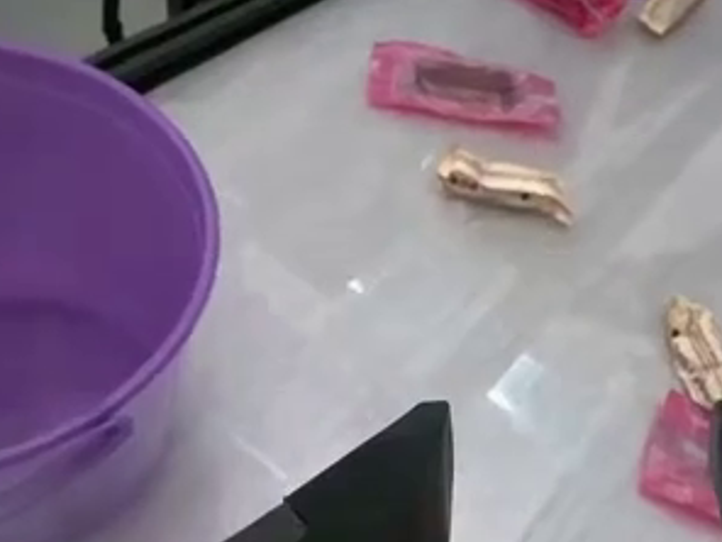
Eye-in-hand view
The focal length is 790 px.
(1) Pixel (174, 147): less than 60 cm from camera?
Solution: Yes
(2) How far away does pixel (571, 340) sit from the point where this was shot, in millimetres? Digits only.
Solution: 375
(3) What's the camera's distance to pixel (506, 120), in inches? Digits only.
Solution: 17.9
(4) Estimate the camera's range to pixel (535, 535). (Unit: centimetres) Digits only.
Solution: 31.6
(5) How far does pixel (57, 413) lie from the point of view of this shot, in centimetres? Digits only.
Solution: 32.3
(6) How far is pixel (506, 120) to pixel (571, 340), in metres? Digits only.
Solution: 0.145
